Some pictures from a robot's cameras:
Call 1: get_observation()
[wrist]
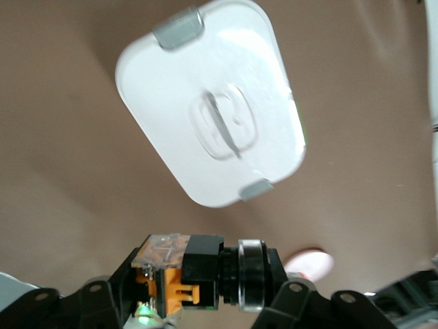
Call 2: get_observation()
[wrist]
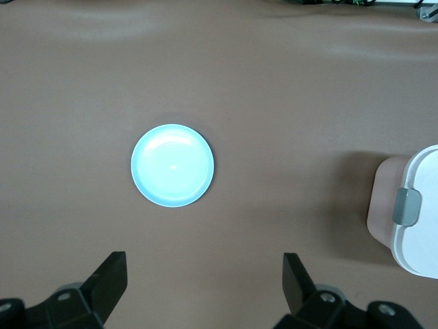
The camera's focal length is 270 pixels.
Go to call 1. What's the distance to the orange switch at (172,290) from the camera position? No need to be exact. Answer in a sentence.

The orange switch at (172,290) is at a depth of 5 inches.

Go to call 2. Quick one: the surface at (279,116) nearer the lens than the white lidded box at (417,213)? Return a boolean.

false

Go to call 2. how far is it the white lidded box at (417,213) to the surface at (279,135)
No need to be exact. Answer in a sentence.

Between the white lidded box at (417,213) and the surface at (279,135), the distance is 12 inches.

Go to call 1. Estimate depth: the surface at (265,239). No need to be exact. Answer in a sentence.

The surface at (265,239) lies at roughly 33 inches from the camera.

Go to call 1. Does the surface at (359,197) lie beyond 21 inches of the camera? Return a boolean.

true

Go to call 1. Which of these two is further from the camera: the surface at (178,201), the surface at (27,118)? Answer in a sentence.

In terms of distance to the camera, between the surface at (178,201) and the surface at (27,118) the larger belongs to the surface at (178,201).

